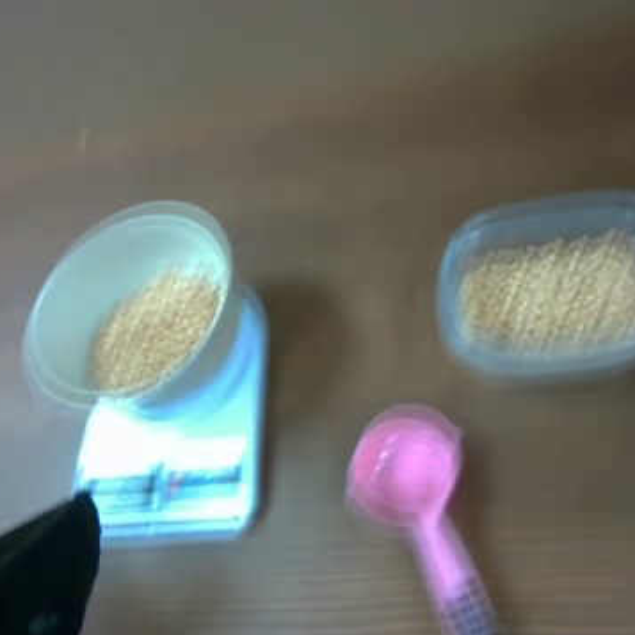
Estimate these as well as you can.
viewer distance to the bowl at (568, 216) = 42.1 centimeters
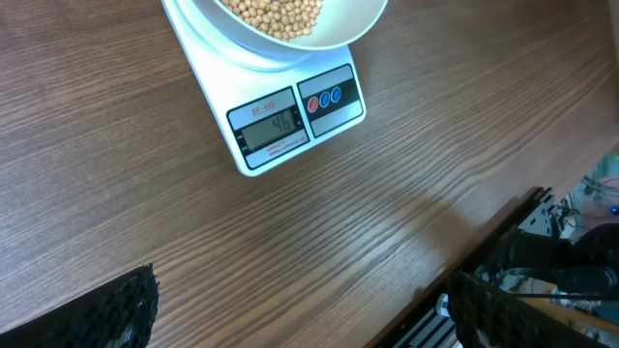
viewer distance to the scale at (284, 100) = 28.3 centimeters
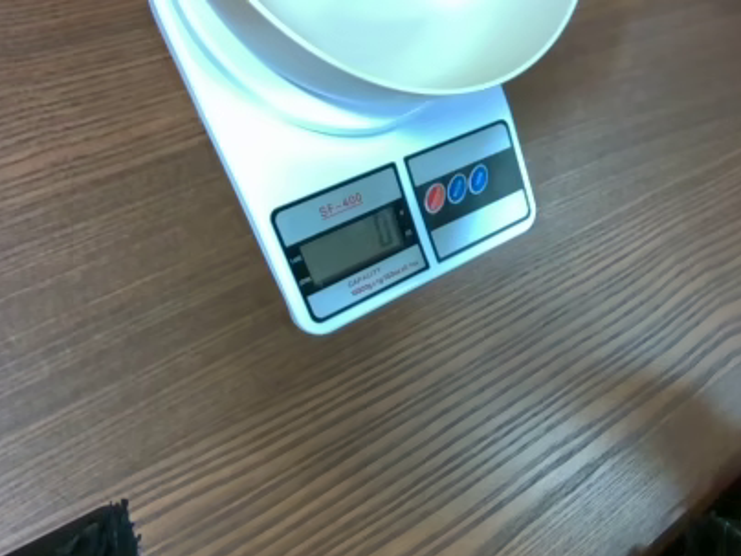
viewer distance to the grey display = 28.3 centimeters
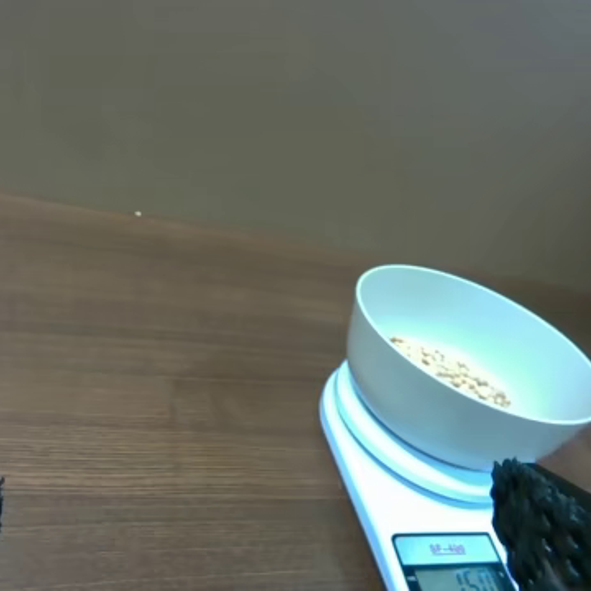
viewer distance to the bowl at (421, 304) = 41.9 centimeters
